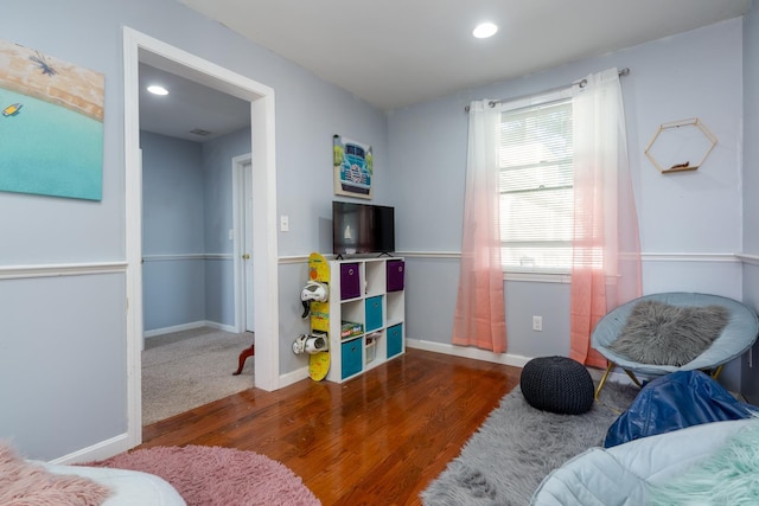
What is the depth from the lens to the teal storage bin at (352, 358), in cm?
283.2
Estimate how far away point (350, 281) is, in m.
2.820
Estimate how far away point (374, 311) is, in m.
3.088
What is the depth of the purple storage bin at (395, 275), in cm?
331.1
